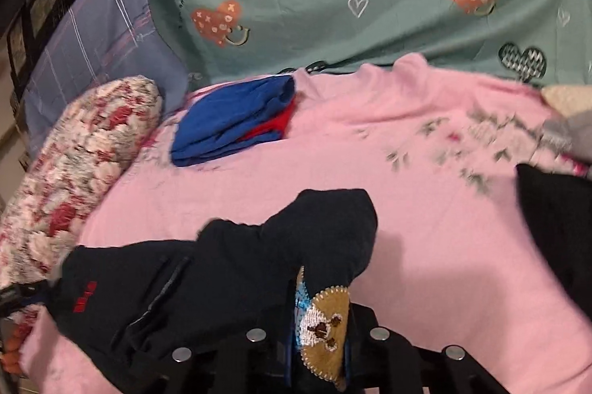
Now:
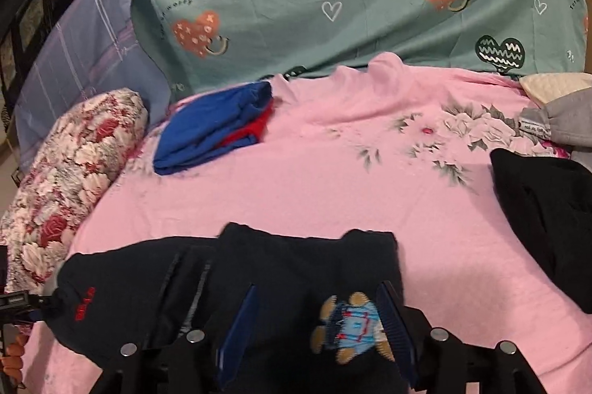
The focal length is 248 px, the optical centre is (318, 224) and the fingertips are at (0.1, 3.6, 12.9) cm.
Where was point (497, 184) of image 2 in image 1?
[522, 197]
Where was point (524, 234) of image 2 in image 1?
[545, 248]
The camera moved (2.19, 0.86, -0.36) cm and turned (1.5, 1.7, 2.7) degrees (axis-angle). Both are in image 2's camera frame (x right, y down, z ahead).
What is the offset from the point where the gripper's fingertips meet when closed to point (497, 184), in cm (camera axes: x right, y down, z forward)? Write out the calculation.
In image 1: (522, 197)
Lens distortion: too large to triangulate
Depth by eye ≈ 21.2 cm
Right of the camera ≈ 19.1 cm
Down from the camera ≈ -4.2 cm
From the fingertips = (right, down, depth) - fingertips = (19.1, -4.2, 21.2) - (0.1, 3.6, 12.9) = (19.0, -7.8, 8.3) cm
Between the fingers? no
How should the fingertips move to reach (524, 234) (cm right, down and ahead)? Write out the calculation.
In image 1: (545, 248)
Lens distortion: too large to triangulate
Depth by eye ≈ 17.3 cm
Right of the camera ≈ 19.2 cm
Down from the camera ≈ 1.0 cm
From the fingertips = (right, down, depth) - fingertips = (19.2, 1.0, 17.3) - (0.1, 3.6, 12.9) = (19.1, -2.6, 4.4) cm
Between the fingers? no
